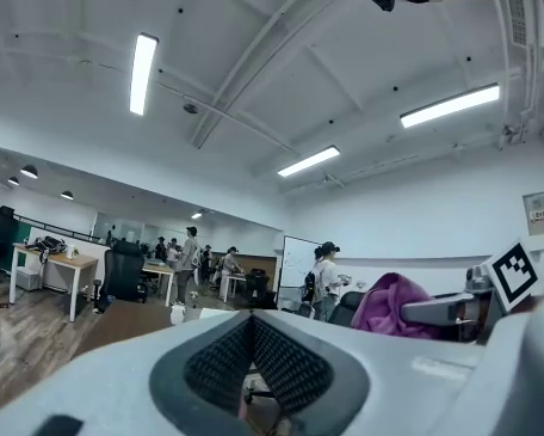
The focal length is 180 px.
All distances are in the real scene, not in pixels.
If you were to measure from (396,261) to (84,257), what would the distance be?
4967 millimetres

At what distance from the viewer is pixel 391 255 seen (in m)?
2.881

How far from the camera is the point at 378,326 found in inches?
7.88

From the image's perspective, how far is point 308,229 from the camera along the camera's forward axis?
14.482 ft

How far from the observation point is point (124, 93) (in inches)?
90.03

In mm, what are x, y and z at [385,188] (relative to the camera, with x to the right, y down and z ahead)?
(2175, -570, 3191)

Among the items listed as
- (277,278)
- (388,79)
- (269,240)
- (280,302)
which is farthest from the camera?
(269,240)

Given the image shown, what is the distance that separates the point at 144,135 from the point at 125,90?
955 mm

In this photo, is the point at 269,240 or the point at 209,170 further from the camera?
the point at 269,240

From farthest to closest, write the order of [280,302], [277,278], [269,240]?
[269,240] > [277,278] > [280,302]

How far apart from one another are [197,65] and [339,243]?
4041mm

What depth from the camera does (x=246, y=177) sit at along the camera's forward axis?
4311 mm

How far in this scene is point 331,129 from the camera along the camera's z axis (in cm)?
283.4

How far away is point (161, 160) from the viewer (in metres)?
3.096

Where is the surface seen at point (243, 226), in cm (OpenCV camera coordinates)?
(-93.9, 28.1, 601.0)

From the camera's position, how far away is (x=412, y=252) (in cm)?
263.4

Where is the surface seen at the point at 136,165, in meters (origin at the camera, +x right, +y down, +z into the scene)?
(-2.522, -1.024, 2.778)

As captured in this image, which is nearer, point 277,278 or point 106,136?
point 106,136

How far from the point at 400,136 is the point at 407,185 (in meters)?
0.871

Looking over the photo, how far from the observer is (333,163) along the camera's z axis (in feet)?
11.728

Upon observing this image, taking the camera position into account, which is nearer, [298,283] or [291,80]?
[291,80]

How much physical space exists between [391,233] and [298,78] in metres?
2.891

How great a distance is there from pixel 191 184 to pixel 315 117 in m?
2.646
